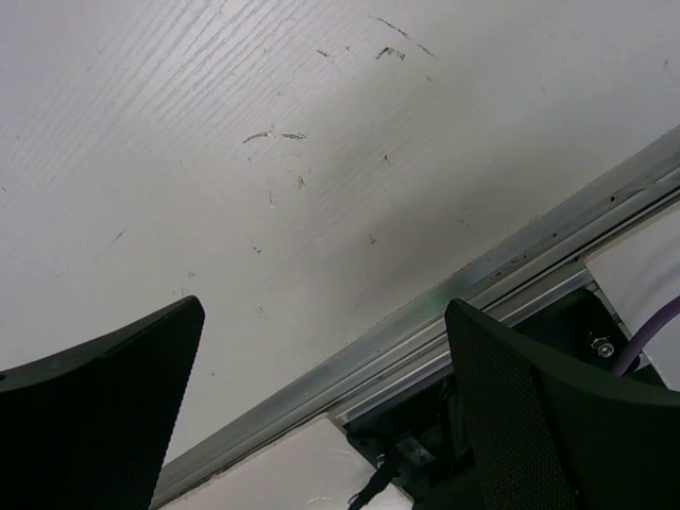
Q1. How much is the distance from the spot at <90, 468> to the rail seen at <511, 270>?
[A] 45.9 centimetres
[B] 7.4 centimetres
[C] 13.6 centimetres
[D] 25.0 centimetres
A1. D

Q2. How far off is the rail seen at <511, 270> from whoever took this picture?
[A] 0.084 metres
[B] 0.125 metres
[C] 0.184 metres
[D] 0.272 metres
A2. D

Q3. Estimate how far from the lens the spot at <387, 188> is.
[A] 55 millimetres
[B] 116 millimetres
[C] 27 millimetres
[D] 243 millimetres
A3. D

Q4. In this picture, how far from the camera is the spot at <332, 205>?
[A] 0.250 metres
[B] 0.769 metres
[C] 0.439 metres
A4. A

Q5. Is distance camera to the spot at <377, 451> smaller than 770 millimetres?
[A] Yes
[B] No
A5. A

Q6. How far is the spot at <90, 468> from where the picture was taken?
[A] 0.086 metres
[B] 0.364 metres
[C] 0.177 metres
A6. A

